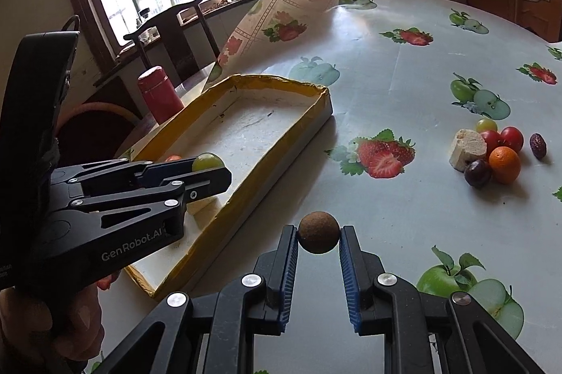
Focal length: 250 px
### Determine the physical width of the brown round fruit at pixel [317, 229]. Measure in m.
0.020 m.

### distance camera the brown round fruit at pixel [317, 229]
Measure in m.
0.112 m.

